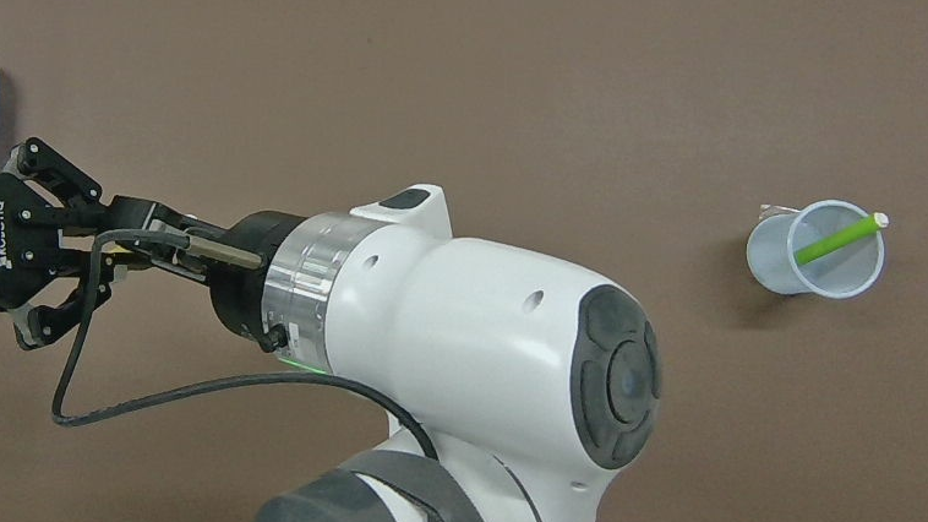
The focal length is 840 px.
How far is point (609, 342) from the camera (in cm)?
32.7
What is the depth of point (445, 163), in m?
0.891
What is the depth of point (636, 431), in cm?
33.5
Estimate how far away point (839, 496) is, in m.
0.847
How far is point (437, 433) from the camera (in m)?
0.381
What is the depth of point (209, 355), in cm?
85.7
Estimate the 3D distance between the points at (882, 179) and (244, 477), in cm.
73.6
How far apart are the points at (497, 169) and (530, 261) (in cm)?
54.2
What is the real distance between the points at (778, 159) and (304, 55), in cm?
51.8
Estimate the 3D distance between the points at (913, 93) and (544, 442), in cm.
79.9
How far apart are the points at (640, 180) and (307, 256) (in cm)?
57.5
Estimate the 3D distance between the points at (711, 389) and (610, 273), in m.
0.153
